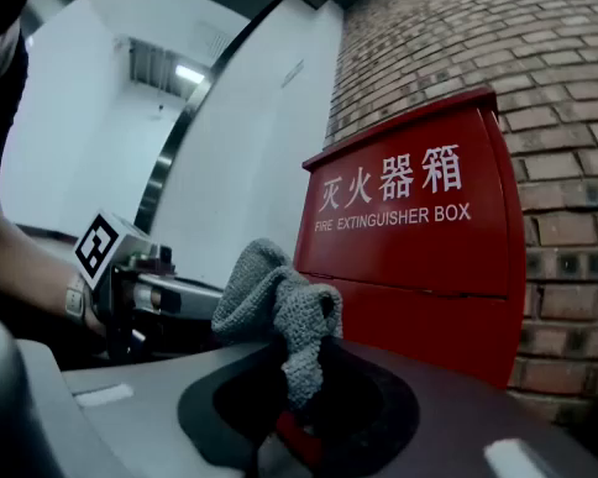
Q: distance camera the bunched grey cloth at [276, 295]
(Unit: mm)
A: About 104 mm.
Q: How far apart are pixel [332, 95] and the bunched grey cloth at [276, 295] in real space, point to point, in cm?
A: About 103.0 cm.
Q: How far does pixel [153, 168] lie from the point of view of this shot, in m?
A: About 0.517 m.
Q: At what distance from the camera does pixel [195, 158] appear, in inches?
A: About 23.6 in.
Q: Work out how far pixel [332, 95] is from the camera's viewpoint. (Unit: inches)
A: About 31.1 in.
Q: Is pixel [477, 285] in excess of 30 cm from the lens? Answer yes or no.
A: No.
